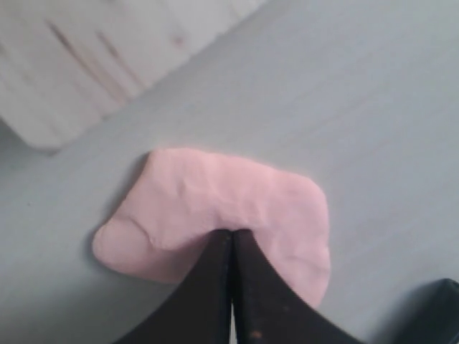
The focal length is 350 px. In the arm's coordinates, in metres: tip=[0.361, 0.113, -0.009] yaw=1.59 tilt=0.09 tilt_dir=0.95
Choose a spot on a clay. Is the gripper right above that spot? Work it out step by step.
Clay: at (190, 193)
Spot straight below the gripper: (230, 240)
Offset right in the image: about -0.015 m
Offset up in the image: about 0.023 m
Image right, in the arm's axes = (cos(yaw), sin(yaw)) = (cos(1.59), sin(1.59)) = (-0.019, 1.000)
Image up, in the arm's axes = (-sin(yaw), cos(yaw)) = (-1.000, -0.019)
Move = offset right * image right + offset up * image up = -0.015 * (-0.019, 1.000) + 0.023 * (-1.000, -0.019) = (-0.023, -0.015) m
New position = tip + move = (0.361, 0.113) + (-0.023, -0.015) = (0.338, 0.098) m
Distance to move = sqrt((-0.023)^2 + (-0.015)^2) = 0.027 m
Lined up (within 0.02 m)? 0.027 >= 0.02, so no
